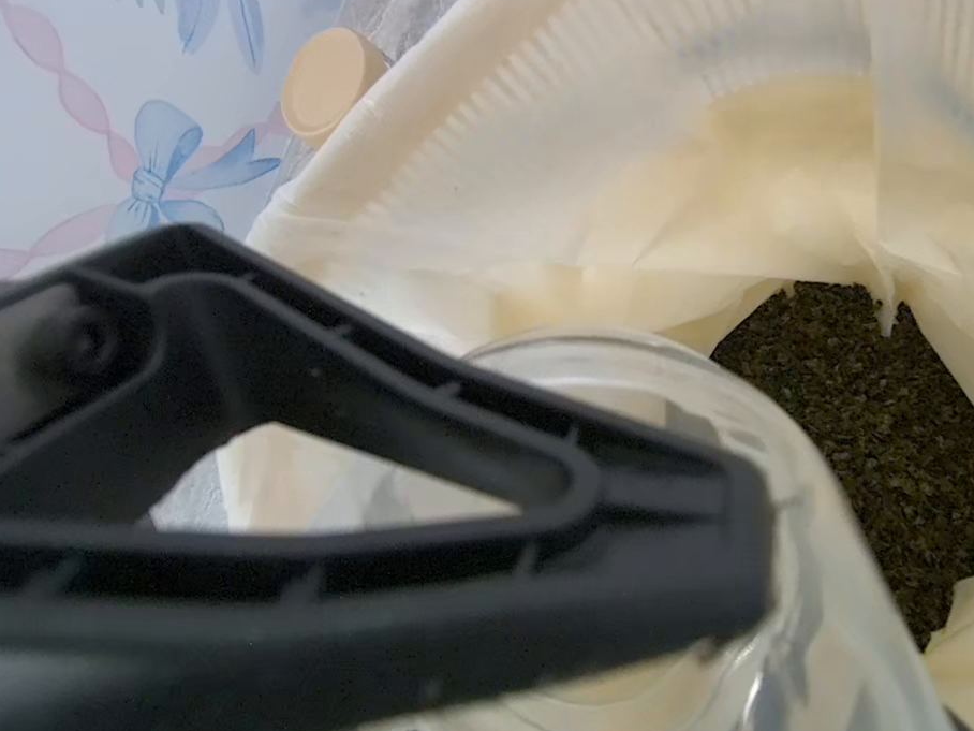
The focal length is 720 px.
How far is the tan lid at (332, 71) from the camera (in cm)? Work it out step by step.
Physical size ≈ 8.2 cm
Edges: (287, 123), (363, 37)
Size in pixels = √((363 − 287)² + (123 − 37)²) = 115 px
Distance = focal length × physical size / size in pixels = 720 × 8.2 / 115 = 51.3 cm
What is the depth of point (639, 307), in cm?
35.1
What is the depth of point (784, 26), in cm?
24.2
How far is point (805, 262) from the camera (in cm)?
40.1
